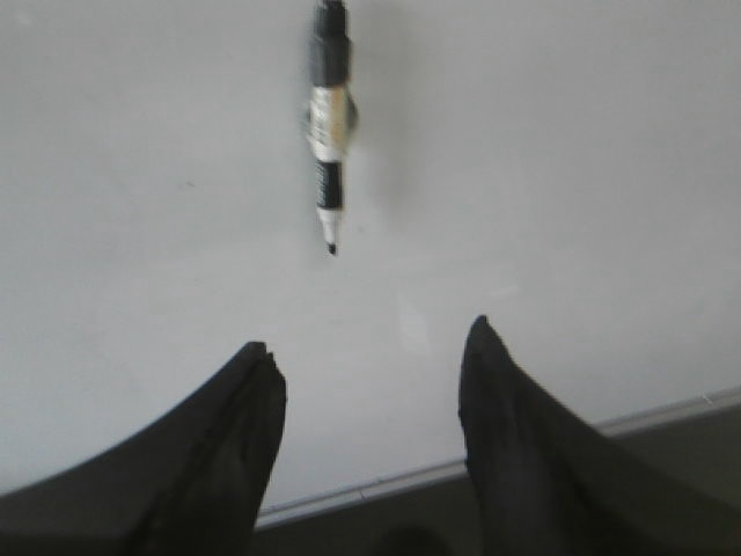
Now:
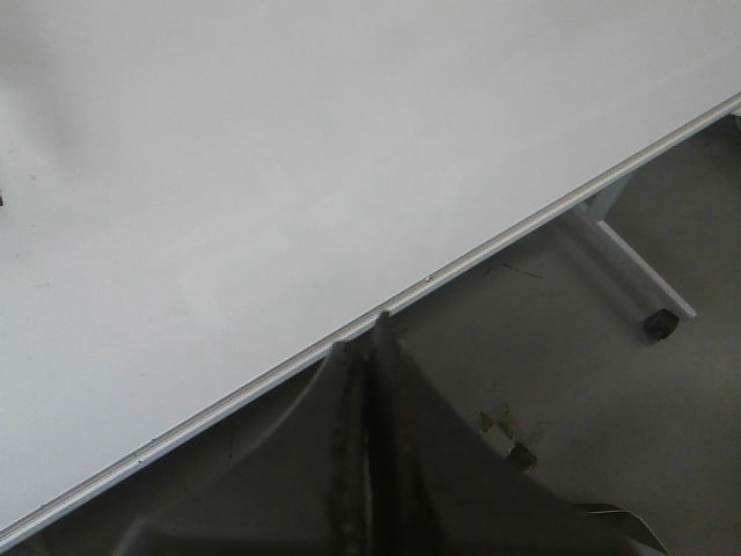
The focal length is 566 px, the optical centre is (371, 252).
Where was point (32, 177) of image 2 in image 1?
[363, 229]
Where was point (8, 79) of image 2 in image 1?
[370, 141]
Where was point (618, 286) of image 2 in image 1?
out of view
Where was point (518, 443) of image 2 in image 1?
out of view
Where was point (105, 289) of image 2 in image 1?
[390, 338]
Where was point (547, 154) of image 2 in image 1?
out of view
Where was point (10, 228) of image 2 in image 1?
[332, 270]
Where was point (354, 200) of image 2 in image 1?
[656, 303]
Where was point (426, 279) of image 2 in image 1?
[711, 403]
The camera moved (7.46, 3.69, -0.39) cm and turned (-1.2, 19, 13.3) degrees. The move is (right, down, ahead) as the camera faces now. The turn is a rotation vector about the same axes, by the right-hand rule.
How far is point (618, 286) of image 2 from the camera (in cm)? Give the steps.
Match in image 1: out of view, so can't triangulate
Depth by eye ≈ 132.1 cm
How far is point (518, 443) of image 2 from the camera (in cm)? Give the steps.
Match in image 1: out of view, so can't triangulate
Depth by eye ≈ 113.8 cm
